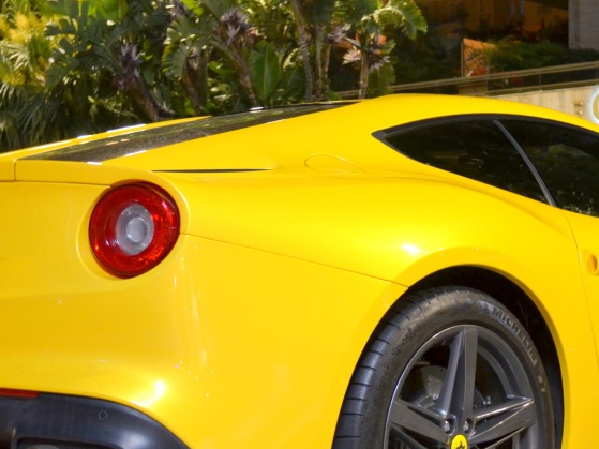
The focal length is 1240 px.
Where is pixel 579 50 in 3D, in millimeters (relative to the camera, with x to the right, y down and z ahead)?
(8102, -5031, 35314)

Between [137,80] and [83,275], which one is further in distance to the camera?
[137,80]

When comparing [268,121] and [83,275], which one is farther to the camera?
[268,121]

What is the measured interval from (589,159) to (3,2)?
16024 mm

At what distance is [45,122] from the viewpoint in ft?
53.8

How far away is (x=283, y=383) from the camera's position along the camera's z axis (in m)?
2.92

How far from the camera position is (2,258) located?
313 centimetres

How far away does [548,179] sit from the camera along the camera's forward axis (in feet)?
12.7

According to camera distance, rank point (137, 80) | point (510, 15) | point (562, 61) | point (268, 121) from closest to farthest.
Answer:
point (268, 121), point (137, 80), point (562, 61), point (510, 15)

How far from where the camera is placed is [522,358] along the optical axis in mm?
3376

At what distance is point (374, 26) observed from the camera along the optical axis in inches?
649

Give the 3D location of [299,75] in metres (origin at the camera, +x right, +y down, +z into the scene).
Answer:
(0.00, -2.00, 16.60)

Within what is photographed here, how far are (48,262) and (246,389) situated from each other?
22.9 inches

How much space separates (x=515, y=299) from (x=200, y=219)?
1068mm

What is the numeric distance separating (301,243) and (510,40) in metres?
36.5

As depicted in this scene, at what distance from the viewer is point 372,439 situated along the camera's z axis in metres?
3.02

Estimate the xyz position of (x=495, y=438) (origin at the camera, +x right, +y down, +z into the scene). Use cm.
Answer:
(53, 57, 331)

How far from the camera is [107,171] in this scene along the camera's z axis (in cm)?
305

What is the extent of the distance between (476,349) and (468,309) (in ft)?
0.39

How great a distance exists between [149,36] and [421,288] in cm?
1272

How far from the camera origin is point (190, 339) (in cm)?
285

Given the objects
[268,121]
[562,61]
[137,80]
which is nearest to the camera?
[268,121]

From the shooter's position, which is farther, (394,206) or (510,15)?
(510,15)
